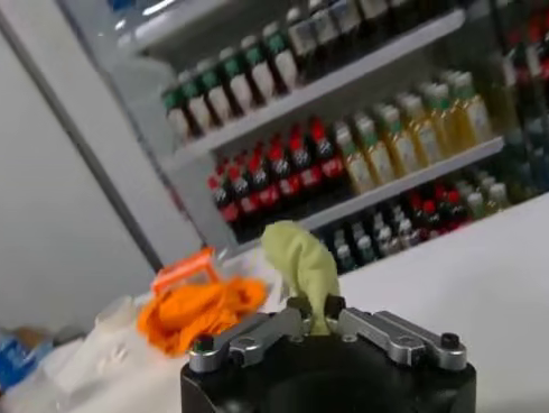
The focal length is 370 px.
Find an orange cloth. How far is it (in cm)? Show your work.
Pixel: (199, 310)
Edge pixels: (146, 337), (255, 278)
Apparent size = √((255 - 146)² + (337 - 278)²) = 124 px
True size ≈ 23.1 cm
Distance from the camera = focal length × true size / apparent size = 370 × 23.1 / 124 = 68.9 cm
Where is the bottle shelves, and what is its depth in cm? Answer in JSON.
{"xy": [383, 135], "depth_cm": 112.0}
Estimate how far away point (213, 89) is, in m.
1.08
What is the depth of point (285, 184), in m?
1.14
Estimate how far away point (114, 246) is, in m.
1.94
